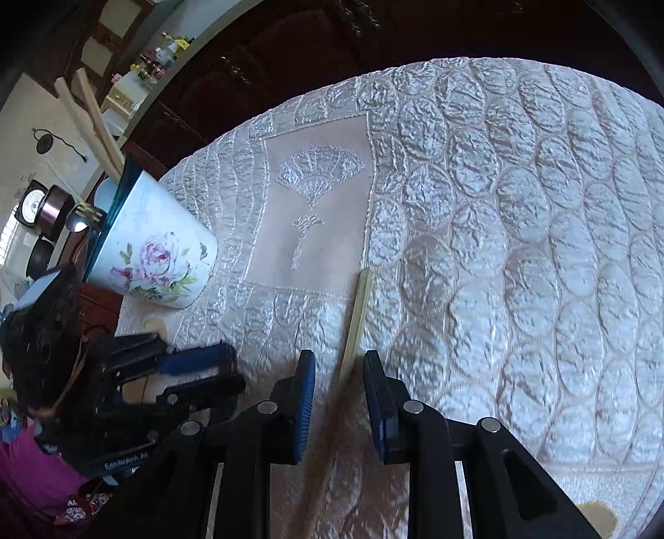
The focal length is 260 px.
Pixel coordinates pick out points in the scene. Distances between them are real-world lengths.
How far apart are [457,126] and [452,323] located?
0.379ft

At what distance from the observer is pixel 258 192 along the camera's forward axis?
0.205 meters

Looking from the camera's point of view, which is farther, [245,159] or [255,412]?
[245,159]

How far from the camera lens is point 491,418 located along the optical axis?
6.6 cm

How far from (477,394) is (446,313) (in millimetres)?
41

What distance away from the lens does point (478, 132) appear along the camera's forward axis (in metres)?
0.111

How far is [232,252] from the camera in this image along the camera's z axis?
0.216 metres

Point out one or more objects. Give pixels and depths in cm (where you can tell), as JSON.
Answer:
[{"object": "single pale chopstick", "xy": [357, 315], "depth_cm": 13.6}, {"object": "quilted cream tablecloth", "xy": [519, 249], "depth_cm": 10.2}, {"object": "spoon bowl", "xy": [85, 218]}, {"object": "floral cup", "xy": [154, 249], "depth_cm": 17.1}, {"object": "embroidered fan panel", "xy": [316, 216], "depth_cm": 16.9}]

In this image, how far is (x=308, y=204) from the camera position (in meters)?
0.175

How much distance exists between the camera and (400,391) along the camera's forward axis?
0.091m

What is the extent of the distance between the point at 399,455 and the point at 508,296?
0.283 feet

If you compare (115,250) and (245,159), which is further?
(245,159)

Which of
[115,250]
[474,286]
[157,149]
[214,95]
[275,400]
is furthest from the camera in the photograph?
[157,149]

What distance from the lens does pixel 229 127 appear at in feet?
2.510

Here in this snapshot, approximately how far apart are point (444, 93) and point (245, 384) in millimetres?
225

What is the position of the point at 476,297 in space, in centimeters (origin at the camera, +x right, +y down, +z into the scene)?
(6.8, 0.3, 10.9)

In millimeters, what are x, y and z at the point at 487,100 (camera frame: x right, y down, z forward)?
(93, -116, 100)

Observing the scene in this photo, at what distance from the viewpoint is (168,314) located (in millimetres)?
237
